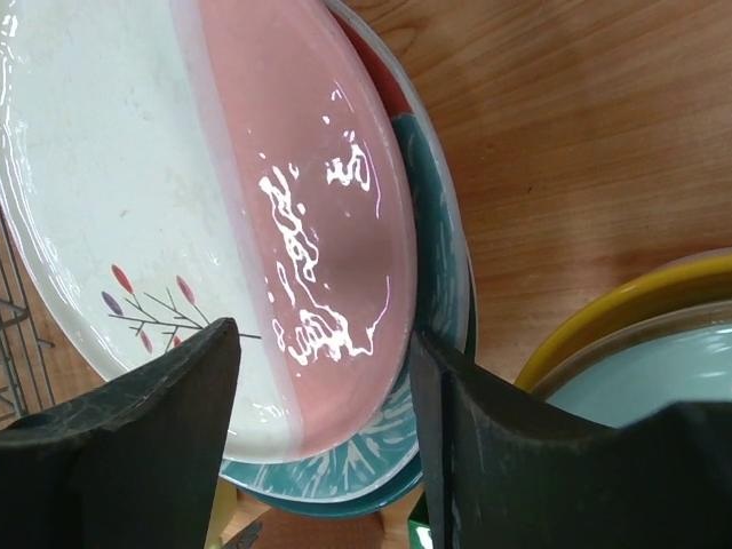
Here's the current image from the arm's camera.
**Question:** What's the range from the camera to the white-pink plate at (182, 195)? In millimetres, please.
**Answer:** 168 millimetres

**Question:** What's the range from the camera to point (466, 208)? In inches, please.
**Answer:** 8.0 inches

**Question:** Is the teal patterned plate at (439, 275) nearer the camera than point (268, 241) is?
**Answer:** yes

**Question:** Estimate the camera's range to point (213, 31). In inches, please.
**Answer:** 5.2 inches

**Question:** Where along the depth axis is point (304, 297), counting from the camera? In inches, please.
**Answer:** 5.9 inches

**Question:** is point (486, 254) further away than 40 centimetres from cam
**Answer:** no

